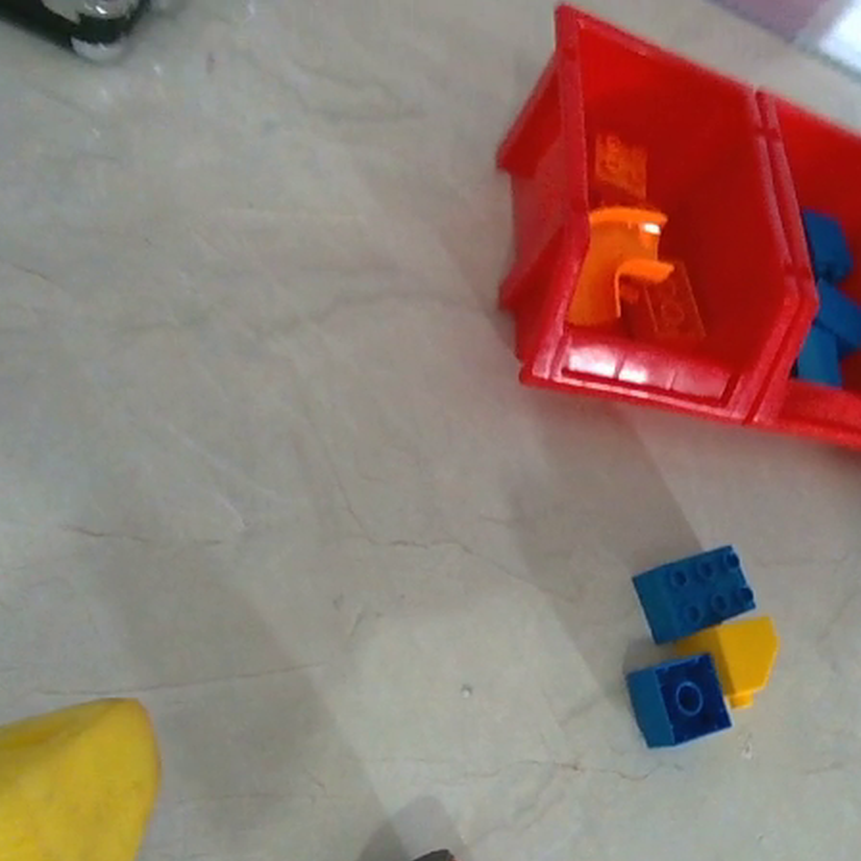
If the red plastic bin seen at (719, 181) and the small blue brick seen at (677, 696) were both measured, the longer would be the red plastic bin.
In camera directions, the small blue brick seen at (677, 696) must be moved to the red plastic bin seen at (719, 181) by 4.1 cm to the right, 24.3 cm up and 9.2 cm forward.
